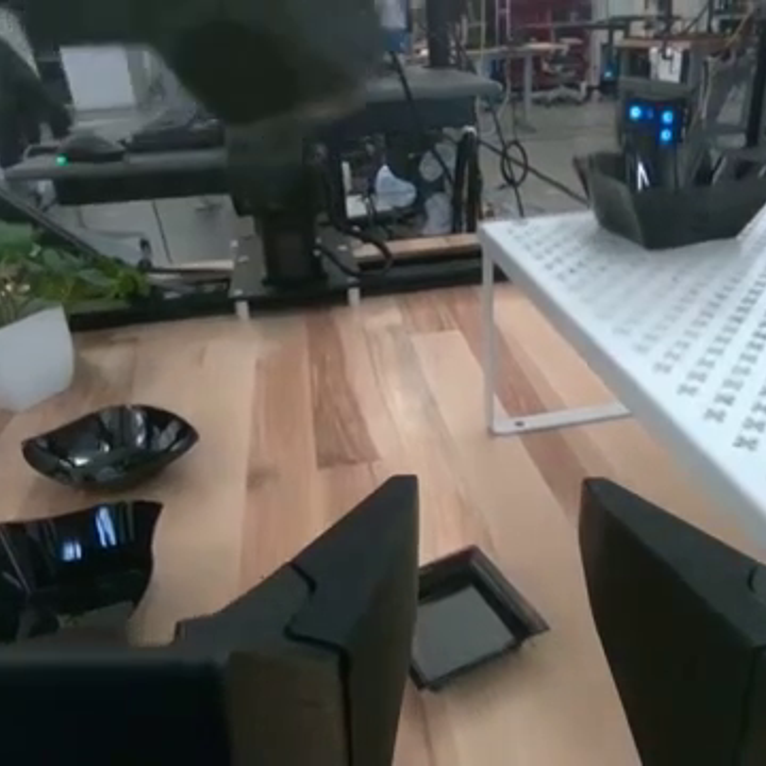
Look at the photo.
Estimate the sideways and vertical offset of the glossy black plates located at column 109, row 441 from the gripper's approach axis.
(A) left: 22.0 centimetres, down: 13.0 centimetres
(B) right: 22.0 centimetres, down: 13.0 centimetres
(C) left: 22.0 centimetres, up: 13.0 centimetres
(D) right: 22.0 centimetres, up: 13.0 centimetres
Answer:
A
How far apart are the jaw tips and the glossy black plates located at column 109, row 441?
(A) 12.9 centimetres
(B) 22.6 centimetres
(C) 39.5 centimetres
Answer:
C
